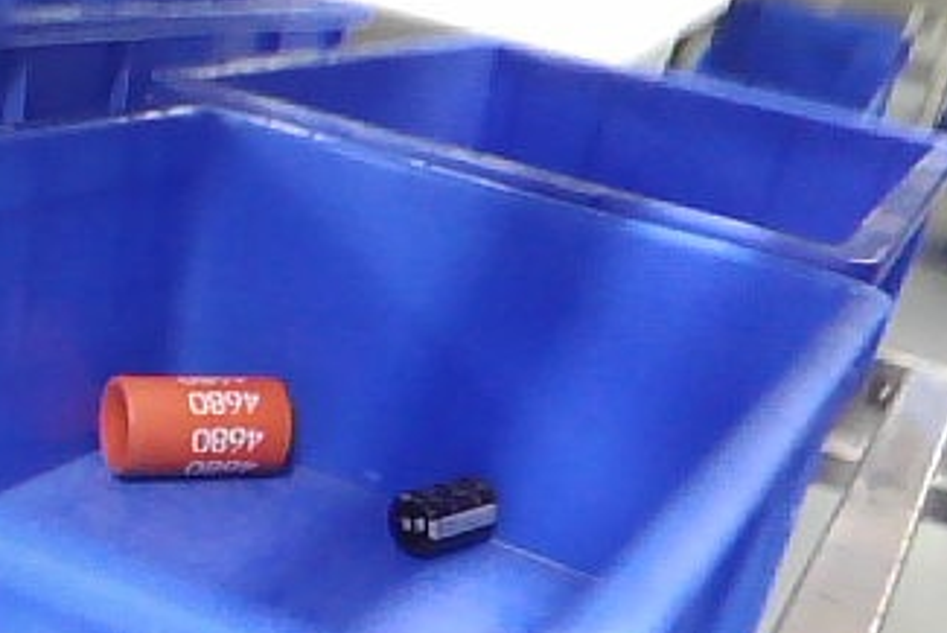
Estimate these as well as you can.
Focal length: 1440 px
Ignore everything else; how wide is the cylindrical capacitor at (167, 427)?
Answer:
Close to 4.2 centimetres.
Actual length of the cylindrical capacitor at (167, 427), please.
Answer:
Approximately 8.7 centimetres.
What is the true 3D distance from the cylindrical capacitor at (167, 427) to the blue plastic bin at (808, 185)?
Answer:
Just about 52.2 centimetres.
What distance is the cylindrical capacitor at (167, 427) from the camera at?
Answer:
The depth is 62.0 centimetres.
